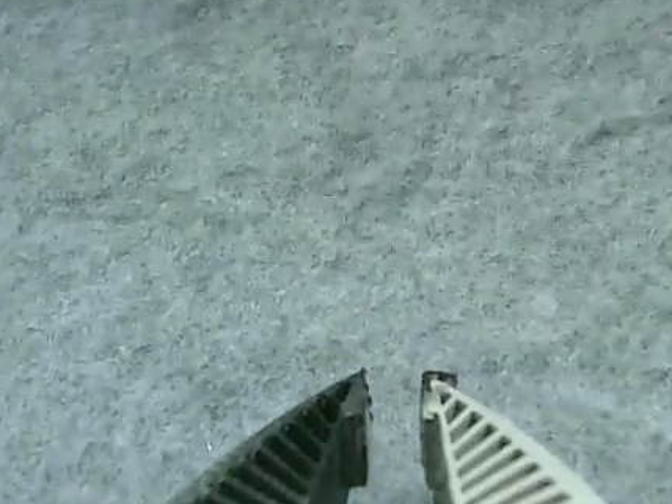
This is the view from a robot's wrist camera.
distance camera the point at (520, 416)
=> 15.3 cm
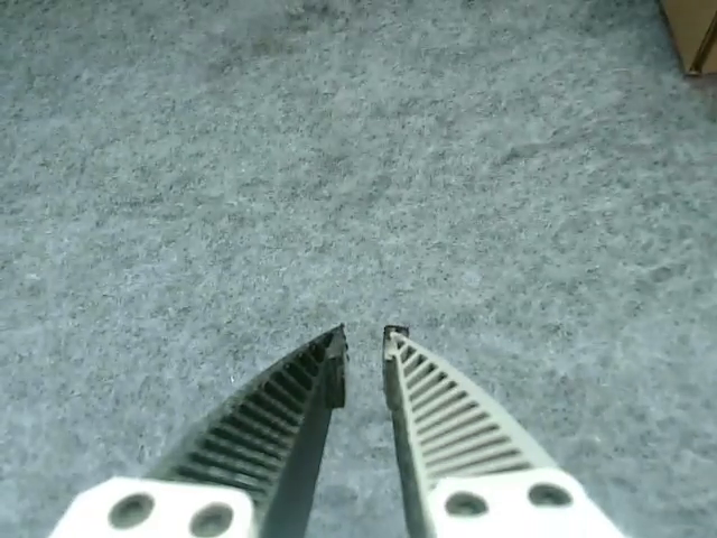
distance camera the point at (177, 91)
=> 23.2 cm
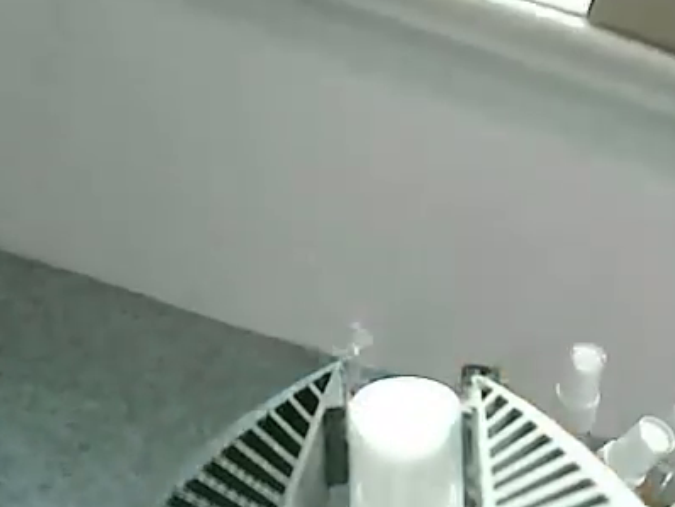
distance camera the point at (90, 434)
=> 43.2 cm
